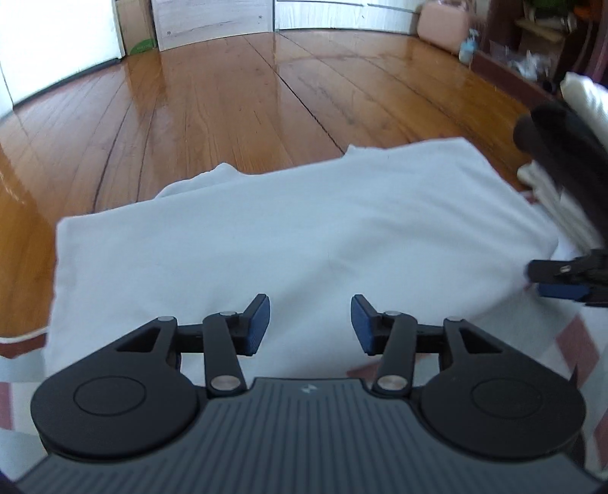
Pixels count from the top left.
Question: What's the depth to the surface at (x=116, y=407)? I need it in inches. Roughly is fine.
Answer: 2 inches.

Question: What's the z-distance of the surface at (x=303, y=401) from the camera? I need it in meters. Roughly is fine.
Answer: 0.06 meters.

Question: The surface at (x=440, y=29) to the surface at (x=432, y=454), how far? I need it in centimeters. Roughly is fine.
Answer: 136 centimeters.

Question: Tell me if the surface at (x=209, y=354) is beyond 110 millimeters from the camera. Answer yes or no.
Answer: No.

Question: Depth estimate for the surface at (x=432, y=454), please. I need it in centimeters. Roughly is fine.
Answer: 4 centimeters.

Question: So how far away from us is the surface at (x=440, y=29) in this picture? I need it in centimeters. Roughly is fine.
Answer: 84 centimeters.

